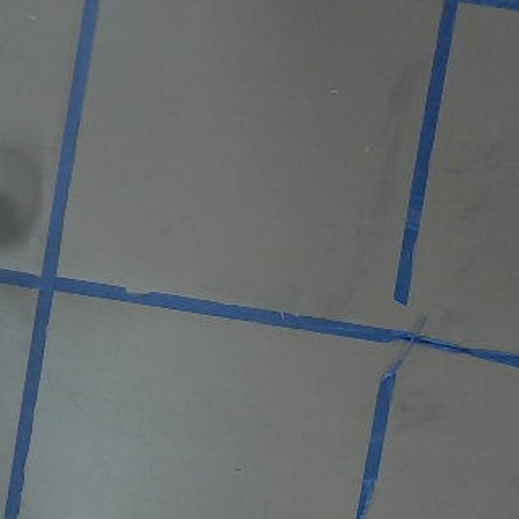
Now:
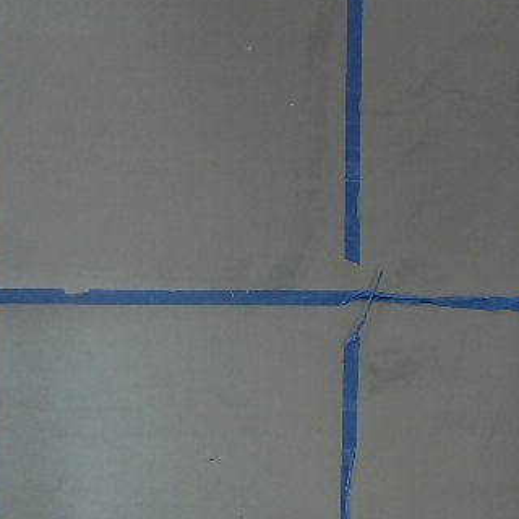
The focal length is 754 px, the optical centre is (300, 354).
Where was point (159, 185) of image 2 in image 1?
[230, 204]
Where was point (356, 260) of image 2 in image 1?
[403, 302]
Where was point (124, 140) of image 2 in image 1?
[204, 157]
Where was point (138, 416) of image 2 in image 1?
[175, 417]
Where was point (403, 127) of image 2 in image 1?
[466, 185]
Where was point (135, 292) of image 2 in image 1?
[191, 300]
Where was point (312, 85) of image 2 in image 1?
[387, 133]
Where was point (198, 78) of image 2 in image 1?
[283, 111]
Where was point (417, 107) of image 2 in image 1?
[483, 169]
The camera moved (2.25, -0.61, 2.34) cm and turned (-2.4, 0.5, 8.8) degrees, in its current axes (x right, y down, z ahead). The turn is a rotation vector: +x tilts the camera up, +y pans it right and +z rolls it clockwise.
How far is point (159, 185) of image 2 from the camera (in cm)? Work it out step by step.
In image 1: (230, 204)
Lens distortion: small
Corrected for the turn = (230, 204) rotated by (2.4, -0.5, -8.8) degrees = (198, 184)
Disparity in x = 198 - 159 = 39 px
Pixels from centre = 198 - 300 = -102 px
Depth = (focal length * move right - pixels from centre * move ahead) / disparity = (754 * 2.25 - (-102) * 2.34) / 39 = (1696.5 - (-238.68)) / 39 = 1935.18 / 39 = 49.6 cm
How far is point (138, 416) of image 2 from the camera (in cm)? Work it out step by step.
In image 1: (175, 417)
Lens distortion: small
Corrected for the turn = (175, 417) rotated by (2.4, -0.5, -8.8) degrees = (177, 404)
Disparity in x = 177 - 138 = 39 px
Pixels from centre = 177 - 300 = -123 px
Depth = (focal length * move right - pixels from centre * move ahead) / disparity = (754 * 2.25 - (-123) * 2.34) / 39 = (1696.5 - (-287.82)) / 39 = 1984.32 / 39 = 50.9 cm
